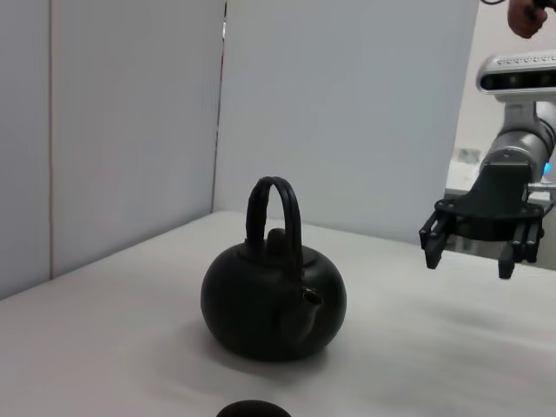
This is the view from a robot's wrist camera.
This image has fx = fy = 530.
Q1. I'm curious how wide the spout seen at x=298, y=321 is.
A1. about 2.2 centimeters

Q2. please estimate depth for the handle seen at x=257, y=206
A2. about 47.2 centimeters

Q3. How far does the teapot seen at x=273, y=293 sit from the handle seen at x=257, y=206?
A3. about 8.2 centimeters

